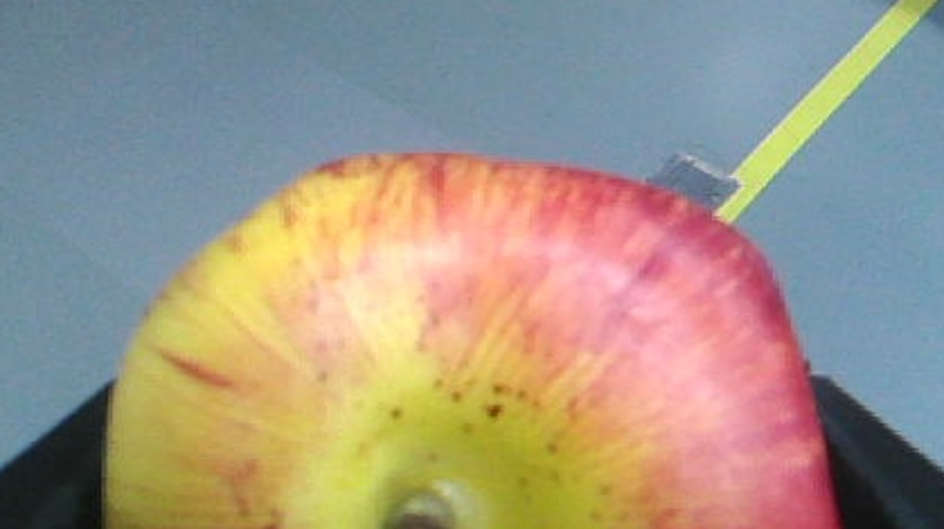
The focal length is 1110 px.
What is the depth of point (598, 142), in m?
1.795
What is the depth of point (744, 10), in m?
2.024
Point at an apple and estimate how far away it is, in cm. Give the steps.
Position in the image: (469, 455)
Endpoints: (107, 451), (823, 451)
Size in the image = 823 - 107 = 716 px
Physical size: about 6.2 cm
Depth = focal length * physical size / size in the image = 1110 * 6.2 / 716 = 9.6 cm
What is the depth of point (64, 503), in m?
0.089
